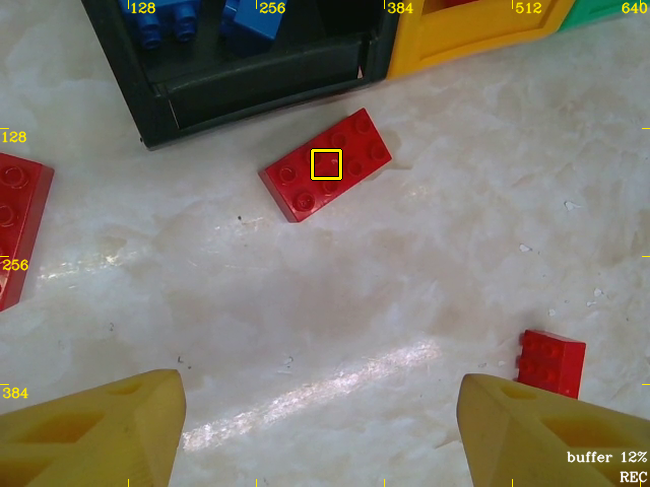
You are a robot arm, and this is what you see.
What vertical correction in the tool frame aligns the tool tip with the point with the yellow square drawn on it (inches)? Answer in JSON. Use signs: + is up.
{"up_in": 0.8}
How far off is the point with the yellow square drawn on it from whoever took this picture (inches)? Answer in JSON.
{"value_in": 8.1}
